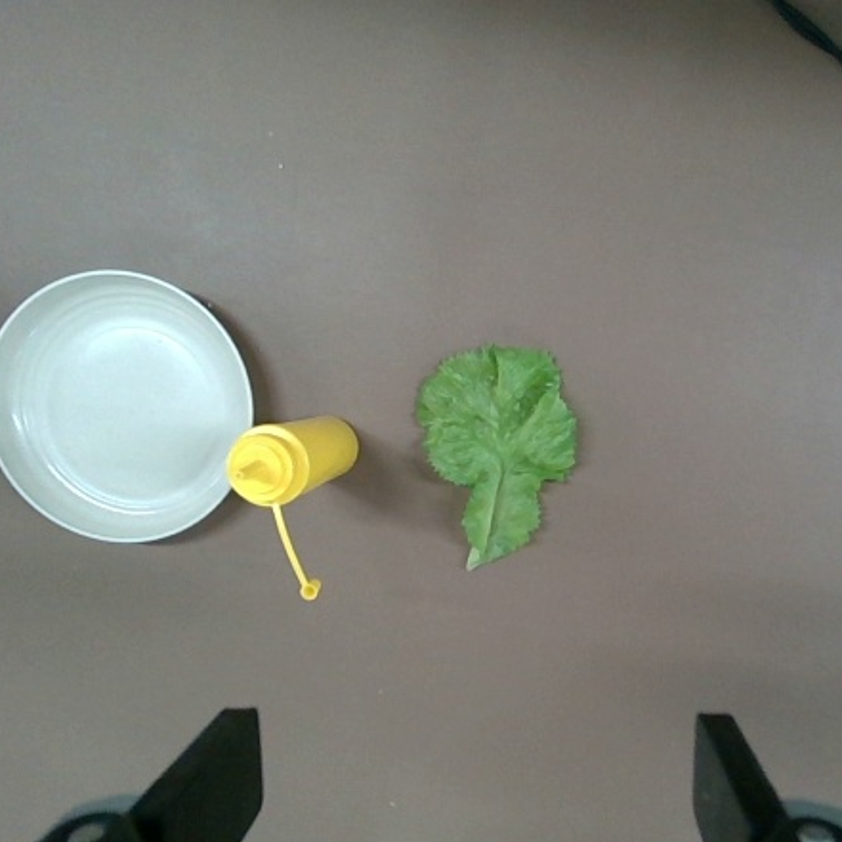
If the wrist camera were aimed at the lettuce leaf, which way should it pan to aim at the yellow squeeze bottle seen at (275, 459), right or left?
left

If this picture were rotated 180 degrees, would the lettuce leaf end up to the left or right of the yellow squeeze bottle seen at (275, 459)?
left

